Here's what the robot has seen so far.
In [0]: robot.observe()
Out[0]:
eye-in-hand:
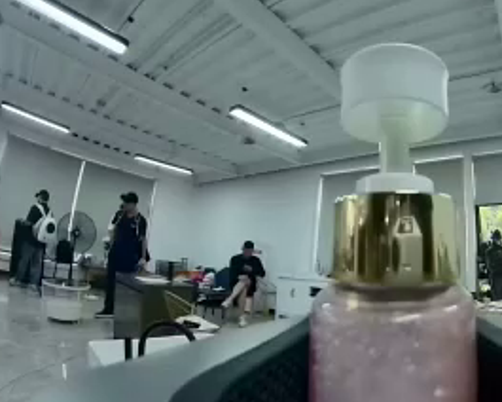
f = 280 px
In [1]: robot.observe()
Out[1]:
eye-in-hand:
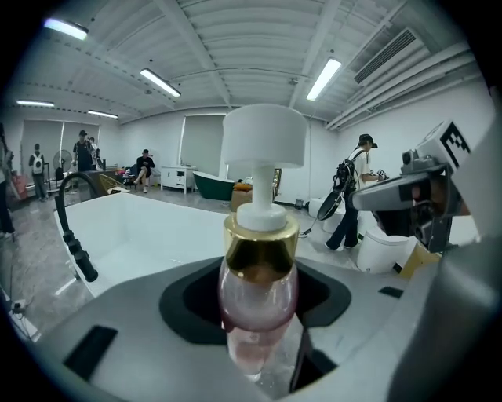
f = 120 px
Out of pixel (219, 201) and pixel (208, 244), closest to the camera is pixel (208, 244).
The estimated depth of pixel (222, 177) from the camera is 345 centimeters.
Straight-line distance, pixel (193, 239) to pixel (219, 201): 226 centimeters.
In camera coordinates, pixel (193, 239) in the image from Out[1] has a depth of 77 centimeters.
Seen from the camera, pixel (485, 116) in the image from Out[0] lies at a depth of 252 centimeters.
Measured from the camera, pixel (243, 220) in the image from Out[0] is 591 centimeters away.
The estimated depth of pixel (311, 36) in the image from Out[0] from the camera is 223 centimeters.
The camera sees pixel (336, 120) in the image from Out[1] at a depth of 222 centimeters.
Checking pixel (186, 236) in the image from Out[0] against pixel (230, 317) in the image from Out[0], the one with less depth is pixel (230, 317) in the image from Out[0].
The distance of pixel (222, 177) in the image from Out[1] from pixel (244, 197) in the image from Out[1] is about 150 centimeters.
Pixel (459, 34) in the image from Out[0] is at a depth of 163 centimeters.
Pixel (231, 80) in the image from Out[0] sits 320 centimeters from the camera.
